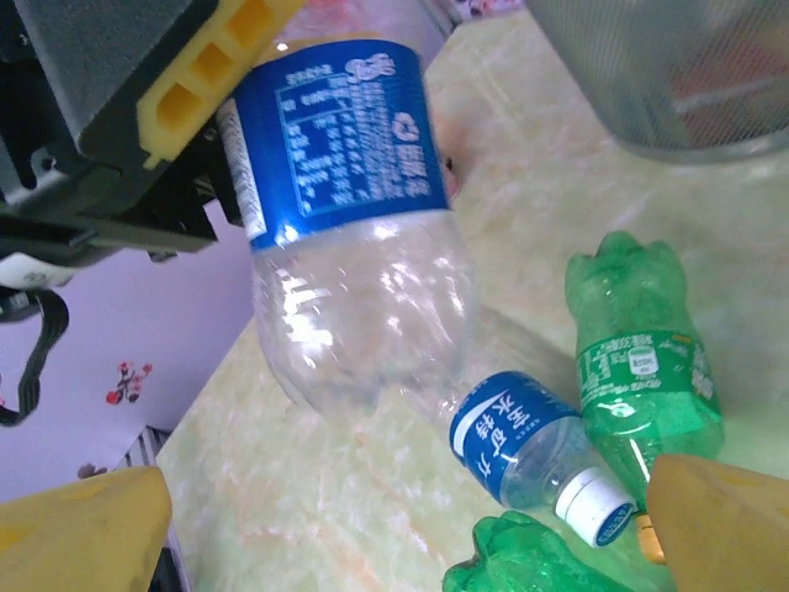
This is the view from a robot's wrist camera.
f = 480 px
(1) After rotating the picture half a turn, is the green plastic bottle at (647, 389) on the right or left of the blue-labelled bottle at (365, 284)?
Solution: Left.
(2) Starting above the green plastic bottle at (647, 389), does the gripper need to move left in the image to reach the blue-labelled bottle at (365, 284)?
Solution: Yes.
(3) If the camera were focused on the blue-labelled bottle at (365, 284), would switching to the green plastic bottle at (647, 389) mean focusing farther away?
Solution: Yes.
(4) Picture a shutter sliding up over the image from the bottom. Which gets covered first: the green plastic bottle at (647, 389) or the blue-labelled bottle at (365, 284)?
Solution: The green plastic bottle.
(5) Of the blue-labelled bottle at (365, 284) and the green plastic bottle at (647, 389), is the green plastic bottle at (647, 389) the one that isn't nearer the camera?
Solution: Yes.
